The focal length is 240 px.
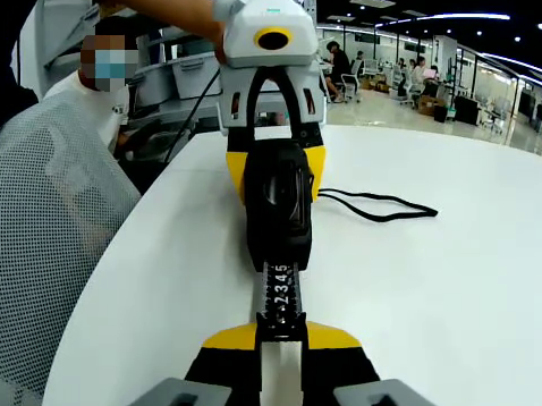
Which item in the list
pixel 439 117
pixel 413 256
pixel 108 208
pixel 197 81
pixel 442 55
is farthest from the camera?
pixel 442 55

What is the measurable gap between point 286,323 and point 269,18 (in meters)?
0.20

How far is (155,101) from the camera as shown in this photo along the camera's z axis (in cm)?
115.2

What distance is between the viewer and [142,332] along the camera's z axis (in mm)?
140

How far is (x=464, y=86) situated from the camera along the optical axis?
3.57m

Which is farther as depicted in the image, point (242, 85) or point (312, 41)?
point (242, 85)

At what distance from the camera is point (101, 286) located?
174 millimetres

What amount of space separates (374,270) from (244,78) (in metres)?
0.20

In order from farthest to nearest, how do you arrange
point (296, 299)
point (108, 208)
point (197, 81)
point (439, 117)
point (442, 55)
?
1. point (442, 55)
2. point (439, 117)
3. point (197, 81)
4. point (108, 208)
5. point (296, 299)

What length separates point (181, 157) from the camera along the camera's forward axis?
39.7cm

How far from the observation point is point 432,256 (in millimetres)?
179

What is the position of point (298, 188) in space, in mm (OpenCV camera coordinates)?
(18, -9, 155)

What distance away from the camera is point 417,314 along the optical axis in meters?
0.14

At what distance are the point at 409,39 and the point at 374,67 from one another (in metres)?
1.41

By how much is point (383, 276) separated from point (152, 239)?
22.2 centimetres

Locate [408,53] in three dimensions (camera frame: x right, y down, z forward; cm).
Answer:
(345.4, -389.4, 451.8)

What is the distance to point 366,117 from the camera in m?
3.29

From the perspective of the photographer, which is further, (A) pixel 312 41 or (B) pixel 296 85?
(B) pixel 296 85

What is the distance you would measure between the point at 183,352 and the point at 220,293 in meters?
0.06

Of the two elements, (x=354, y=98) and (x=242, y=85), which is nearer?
(x=242, y=85)

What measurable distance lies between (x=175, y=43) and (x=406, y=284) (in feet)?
8.72

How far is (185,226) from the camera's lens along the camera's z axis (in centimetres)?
24.1

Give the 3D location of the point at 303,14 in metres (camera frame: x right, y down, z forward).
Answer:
(0.022, -0.144, 0.140)
